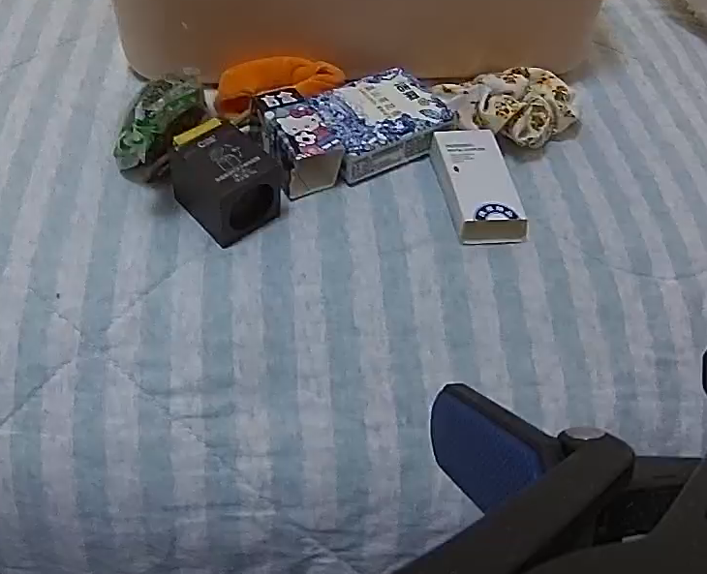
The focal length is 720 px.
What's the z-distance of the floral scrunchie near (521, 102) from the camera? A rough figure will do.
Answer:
Roughly 14 in.
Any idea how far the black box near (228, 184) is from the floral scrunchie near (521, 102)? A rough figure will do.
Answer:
Roughly 7 in.
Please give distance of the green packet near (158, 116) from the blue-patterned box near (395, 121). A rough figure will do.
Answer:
Roughly 4 in.
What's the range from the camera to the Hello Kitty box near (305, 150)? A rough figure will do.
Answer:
Roughly 12 in.
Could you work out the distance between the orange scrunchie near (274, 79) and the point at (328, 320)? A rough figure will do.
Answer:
Roughly 5 in.
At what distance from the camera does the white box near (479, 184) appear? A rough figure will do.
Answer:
Roughly 13 in.
